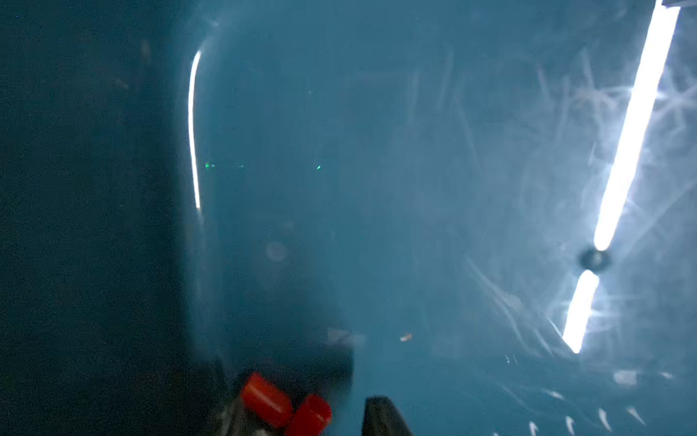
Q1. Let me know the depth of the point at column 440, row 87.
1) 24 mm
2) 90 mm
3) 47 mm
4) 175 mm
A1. 2)

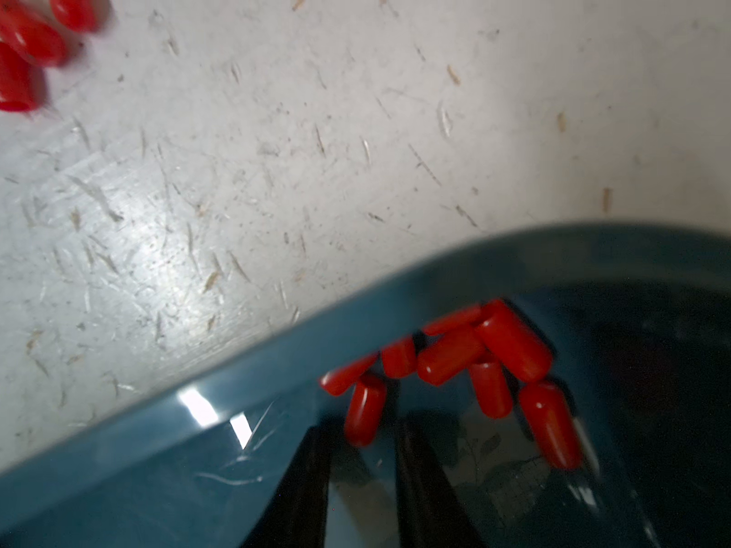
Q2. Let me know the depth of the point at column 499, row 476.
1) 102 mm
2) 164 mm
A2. 1)

